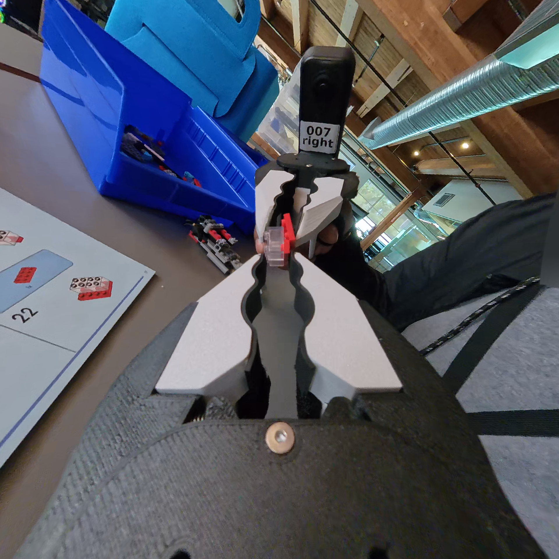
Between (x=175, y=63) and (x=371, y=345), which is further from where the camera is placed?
(x=175, y=63)

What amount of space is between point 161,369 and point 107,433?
0.018 metres

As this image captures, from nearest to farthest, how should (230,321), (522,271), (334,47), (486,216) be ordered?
1. (230,321)
2. (334,47)
3. (522,271)
4. (486,216)

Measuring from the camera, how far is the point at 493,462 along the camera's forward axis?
0.193 m

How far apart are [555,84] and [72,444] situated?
2963mm

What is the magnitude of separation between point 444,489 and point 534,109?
481.7 cm

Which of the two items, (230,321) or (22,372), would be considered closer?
(230,321)

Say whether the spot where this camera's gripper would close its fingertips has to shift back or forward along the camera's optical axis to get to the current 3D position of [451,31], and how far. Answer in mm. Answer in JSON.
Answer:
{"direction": "forward", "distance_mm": 2561}

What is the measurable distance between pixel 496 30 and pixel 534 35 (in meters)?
2.071

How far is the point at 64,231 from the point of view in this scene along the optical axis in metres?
0.178

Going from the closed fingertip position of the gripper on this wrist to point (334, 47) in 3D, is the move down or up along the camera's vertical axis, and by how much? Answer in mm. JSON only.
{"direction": "up", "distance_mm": 174}

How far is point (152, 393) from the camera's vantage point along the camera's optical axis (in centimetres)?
6.3

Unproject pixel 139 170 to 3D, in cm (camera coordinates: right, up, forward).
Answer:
(-13.5, 10.5, 22.5)

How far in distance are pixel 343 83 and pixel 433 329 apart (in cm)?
29.4

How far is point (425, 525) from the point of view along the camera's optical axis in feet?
0.129

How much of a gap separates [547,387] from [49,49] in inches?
25.14

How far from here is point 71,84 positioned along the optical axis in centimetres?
25.8

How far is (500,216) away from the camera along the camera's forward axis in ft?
1.035

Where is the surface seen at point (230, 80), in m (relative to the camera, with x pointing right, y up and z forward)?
(-0.105, 0.421, 0.497)

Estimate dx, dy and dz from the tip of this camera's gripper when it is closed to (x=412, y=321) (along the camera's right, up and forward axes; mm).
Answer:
(209, -83, 216)

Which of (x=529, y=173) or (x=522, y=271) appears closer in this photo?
(x=522, y=271)

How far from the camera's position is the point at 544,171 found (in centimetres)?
321.4

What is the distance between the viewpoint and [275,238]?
0.133 meters

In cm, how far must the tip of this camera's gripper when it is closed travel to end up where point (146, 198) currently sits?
19.8

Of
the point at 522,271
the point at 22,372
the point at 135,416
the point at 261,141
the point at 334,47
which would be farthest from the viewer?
the point at 261,141

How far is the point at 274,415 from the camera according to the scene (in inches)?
7.39

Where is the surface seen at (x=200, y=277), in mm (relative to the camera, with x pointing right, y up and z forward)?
(-85, 2, 252)
